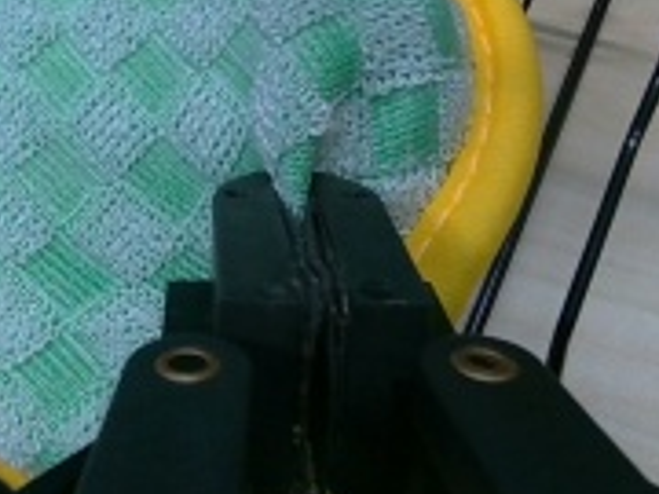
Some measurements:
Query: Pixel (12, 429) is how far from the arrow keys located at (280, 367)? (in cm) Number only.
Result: not found
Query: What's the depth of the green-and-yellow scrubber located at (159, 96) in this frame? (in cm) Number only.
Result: 11.2
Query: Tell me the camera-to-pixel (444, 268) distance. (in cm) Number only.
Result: 11.7
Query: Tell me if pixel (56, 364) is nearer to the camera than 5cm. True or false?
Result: false
